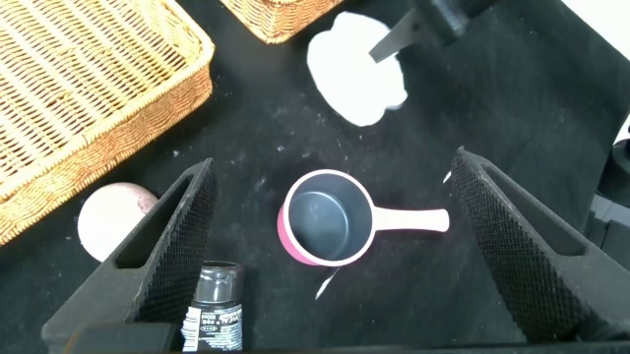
Prompt: Please tell me the depth of the spot at pixel (x=343, y=58) as seen from the camera. Answer in centimeters. Answer in JSON.
Response: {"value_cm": 41.6}

Prompt: Is the ball at (x=108, y=218) less than 30 centimetres out from the lens? Answer in JSON.
Response: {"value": true}

Prompt: In terms of depth, which comes first from the camera: the pan at (x=325, y=218) or the dish at (x=356, y=64)? Answer in JSON.
Response: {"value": "pan"}

Prompt: Please report the distance between the lens and the spot at pixel (x=387, y=245). Answer in centimeters. Answer in JSON.
Response: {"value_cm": 34.8}

Prompt: I need the actual distance from the ball at (x=108, y=218) to the pan at (x=325, y=218), not the on-screen one. Answer in centimeters. Answer in JSON.
Response: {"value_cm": 19.6}

